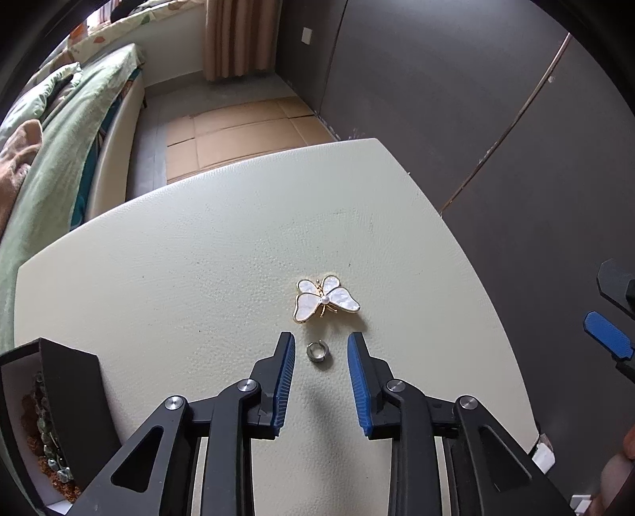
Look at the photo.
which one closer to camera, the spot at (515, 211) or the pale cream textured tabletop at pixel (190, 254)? the pale cream textured tabletop at pixel (190, 254)
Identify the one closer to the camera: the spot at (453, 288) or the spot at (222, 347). the spot at (222, 347)
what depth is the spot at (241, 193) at approximately 17.5 cm
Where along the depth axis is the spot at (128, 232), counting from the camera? approximately 14.6 cm
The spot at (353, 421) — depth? approximately 12.5 cm
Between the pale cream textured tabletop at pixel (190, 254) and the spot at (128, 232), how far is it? approximately 6.5 cm
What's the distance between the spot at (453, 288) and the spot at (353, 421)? approximately 12.2 cm
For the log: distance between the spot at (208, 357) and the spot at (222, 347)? approximately 1.0 cm
